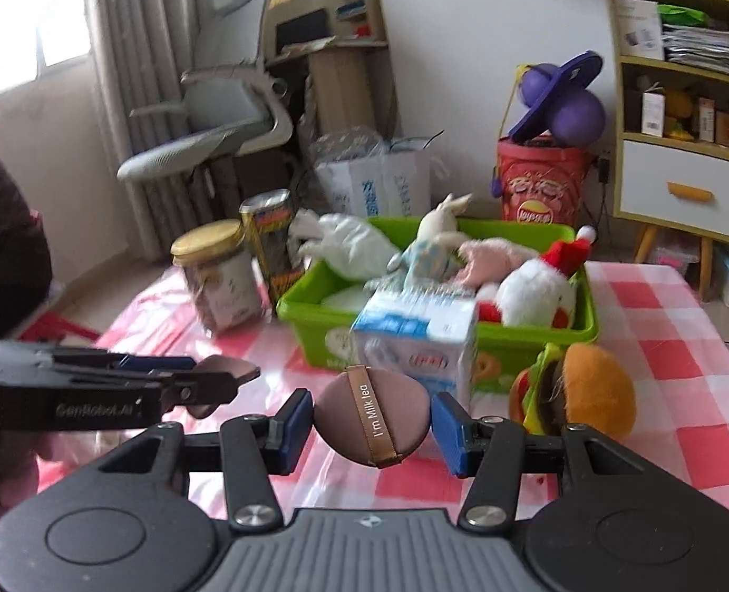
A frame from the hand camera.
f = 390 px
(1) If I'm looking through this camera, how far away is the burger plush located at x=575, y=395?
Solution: Approx. 0.183 m
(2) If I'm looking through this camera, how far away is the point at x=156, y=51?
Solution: Approx. 1.260 m
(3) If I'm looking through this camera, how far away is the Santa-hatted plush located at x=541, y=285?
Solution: Approx. 0.257 m
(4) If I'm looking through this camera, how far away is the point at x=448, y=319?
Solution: Approx. 0.202 m
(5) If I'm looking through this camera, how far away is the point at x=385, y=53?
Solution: Approx. 1.277 m
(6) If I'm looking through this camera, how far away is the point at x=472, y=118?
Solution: Approx. 1.191 m
